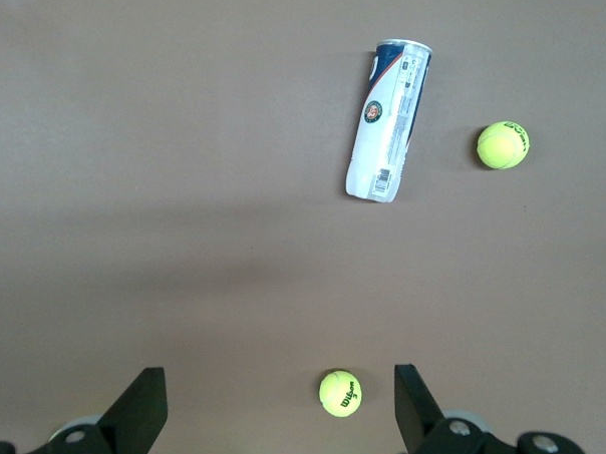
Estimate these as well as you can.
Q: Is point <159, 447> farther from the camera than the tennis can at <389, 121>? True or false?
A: true
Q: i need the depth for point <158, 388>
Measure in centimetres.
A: 14.2 cm
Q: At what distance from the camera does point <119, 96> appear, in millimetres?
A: 573 mm
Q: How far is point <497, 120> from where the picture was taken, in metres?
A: 0.580 m
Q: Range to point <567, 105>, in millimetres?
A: 575 mm
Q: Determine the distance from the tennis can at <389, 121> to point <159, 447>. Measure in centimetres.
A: 66.8 cm
